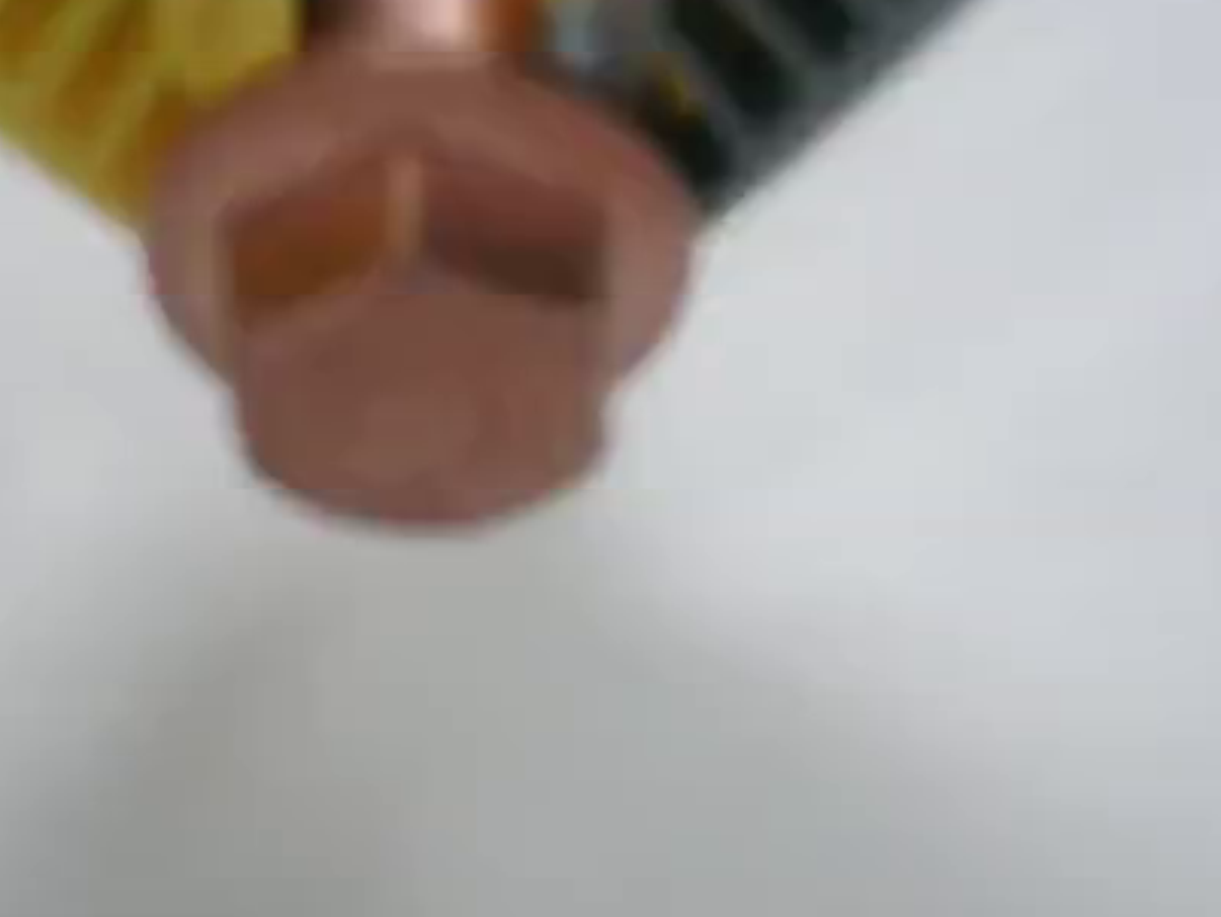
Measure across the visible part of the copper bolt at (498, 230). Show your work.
Real span: about 2.6 cm
Edges: (253, 90), (667, 327)
Span in pixels = sqrt((667 - 253)^2 + (327 - 90)^2) = 477 px
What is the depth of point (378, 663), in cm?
15.6
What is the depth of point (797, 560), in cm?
14.7
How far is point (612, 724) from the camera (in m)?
0.156
